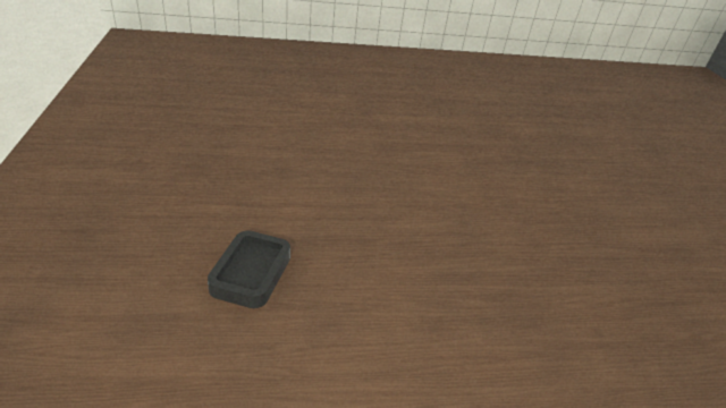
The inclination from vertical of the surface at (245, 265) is 90°.
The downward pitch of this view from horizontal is 38°.
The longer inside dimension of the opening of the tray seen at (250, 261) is 6.1 cm.
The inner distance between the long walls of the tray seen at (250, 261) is 3.9 cm.
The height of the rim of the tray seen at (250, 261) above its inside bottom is 0.8 cm.
